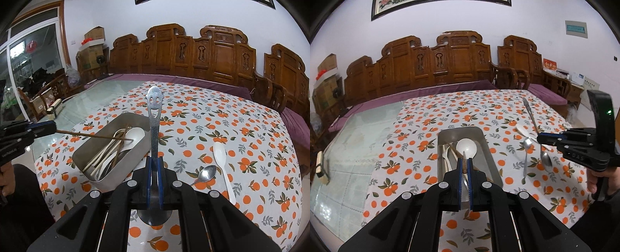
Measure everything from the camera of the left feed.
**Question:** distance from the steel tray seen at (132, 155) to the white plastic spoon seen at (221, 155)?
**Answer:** 20.0 centimeters

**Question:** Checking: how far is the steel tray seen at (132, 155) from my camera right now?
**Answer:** 23.4 centimeters

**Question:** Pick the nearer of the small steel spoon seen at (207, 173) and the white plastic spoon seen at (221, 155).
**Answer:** The small steel spoon

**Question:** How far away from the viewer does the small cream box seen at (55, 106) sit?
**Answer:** 52.9 centimeters

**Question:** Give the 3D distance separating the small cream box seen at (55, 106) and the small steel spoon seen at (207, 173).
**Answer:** 81.1 centimeters

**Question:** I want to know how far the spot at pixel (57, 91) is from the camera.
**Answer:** 93.2 centimeters

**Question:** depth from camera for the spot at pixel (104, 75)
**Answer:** 173.2 centimeters

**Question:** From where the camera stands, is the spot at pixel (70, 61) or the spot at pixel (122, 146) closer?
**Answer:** The spot at pixel (122, 146)

